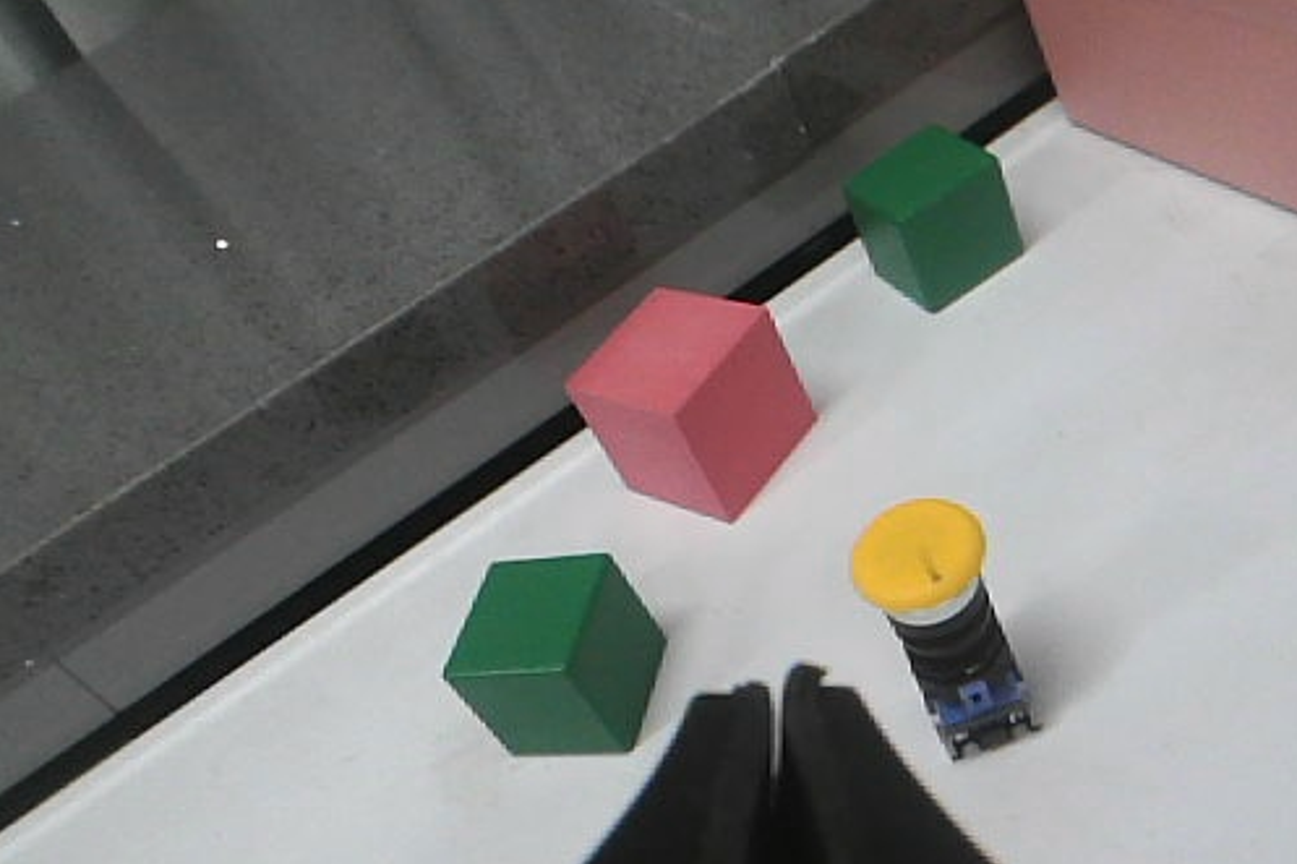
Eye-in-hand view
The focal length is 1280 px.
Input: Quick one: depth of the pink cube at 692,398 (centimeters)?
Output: roughly 45.6 centimeters
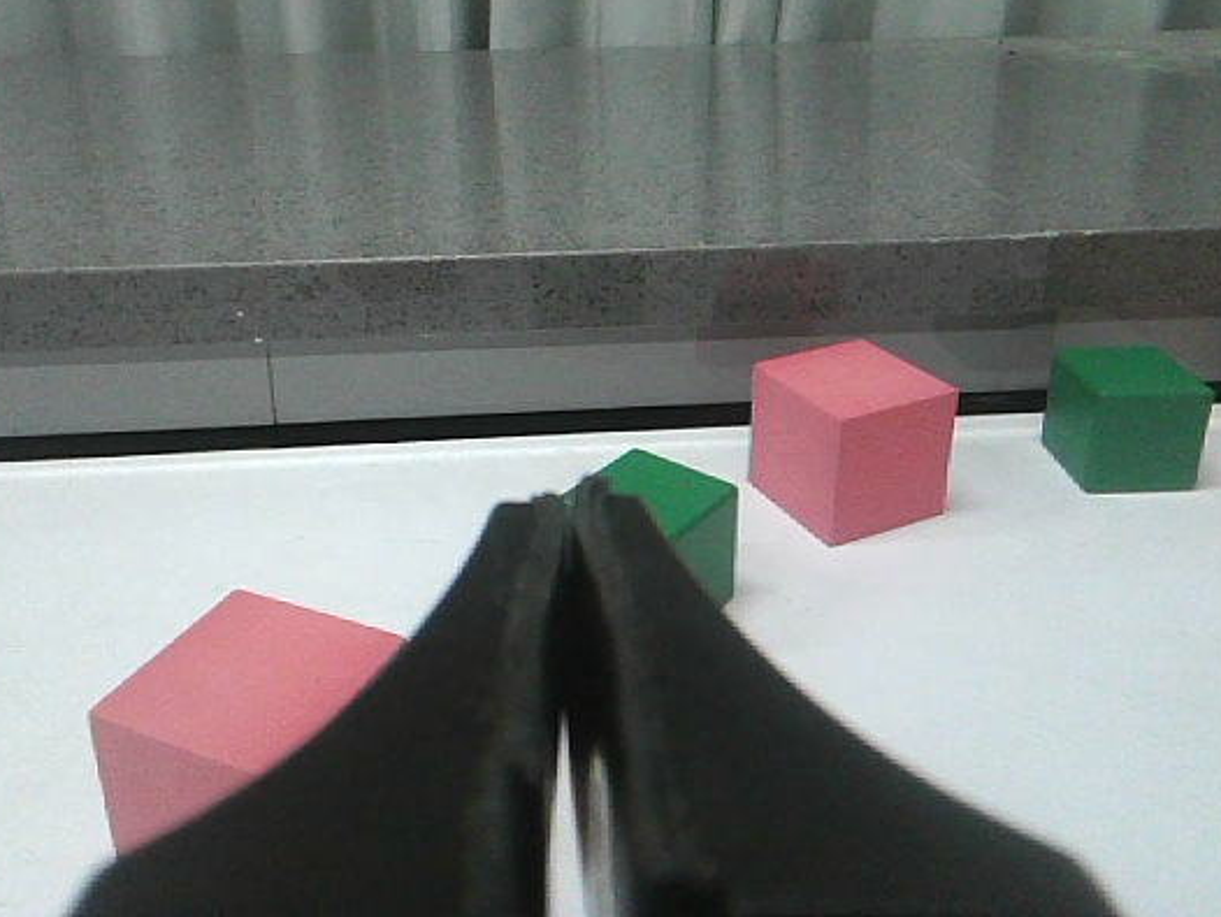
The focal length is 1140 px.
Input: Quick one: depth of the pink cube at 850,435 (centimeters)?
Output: roughly 45.1 centimeters
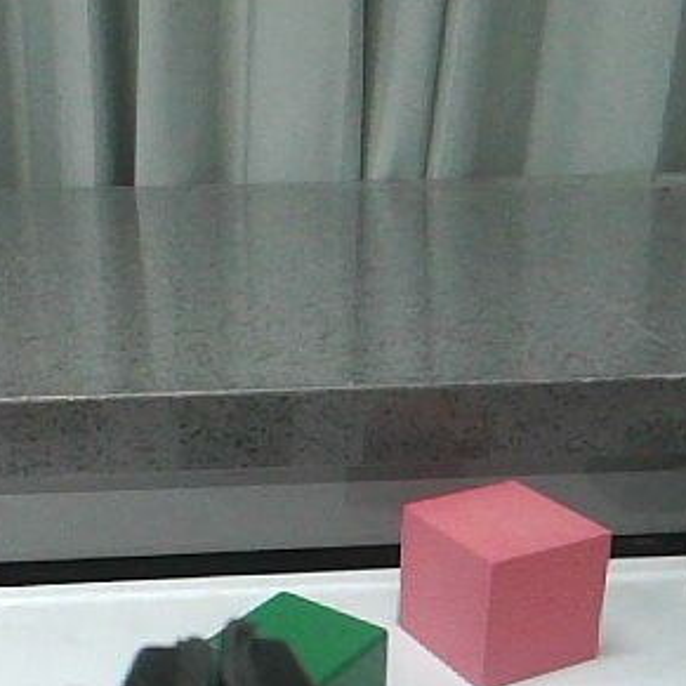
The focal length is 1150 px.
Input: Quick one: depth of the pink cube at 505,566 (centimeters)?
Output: roughly 44.9 centimeters
